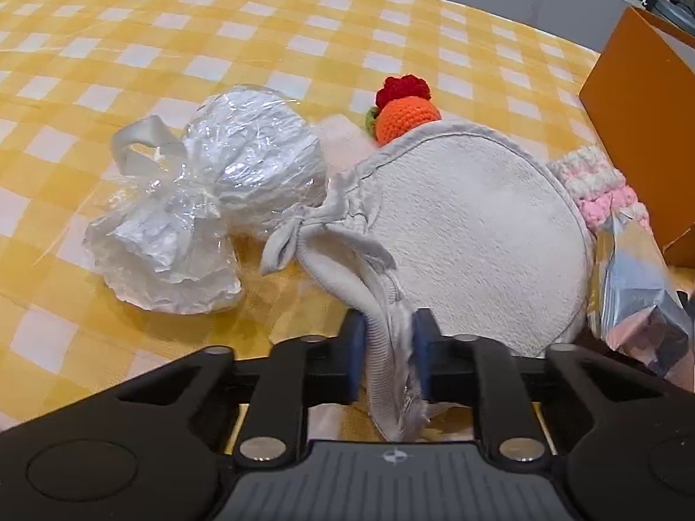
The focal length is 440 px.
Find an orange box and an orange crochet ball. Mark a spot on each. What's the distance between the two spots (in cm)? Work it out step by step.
Orange box: at (679, 117), depth ≈ 27.0 cm
Orange crochet ball: at (410, 112), depth ≈ 25.4 cm
Gap across the image ≈ 20.2 cm
Depth gap = 27.0 - 25.4 = 1.6 cm
Straight-line distance = √(gap across the image² + depth gap²) = √(20.2² + 1.6²) = 20.3 cm
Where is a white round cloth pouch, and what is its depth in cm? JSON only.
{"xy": [452, 222], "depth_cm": 19.6}
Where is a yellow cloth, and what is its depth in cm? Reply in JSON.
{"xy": [61, 51], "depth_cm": 26.6}
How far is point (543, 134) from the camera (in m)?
0.34
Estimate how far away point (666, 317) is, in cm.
16.0
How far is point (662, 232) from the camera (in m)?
0.28
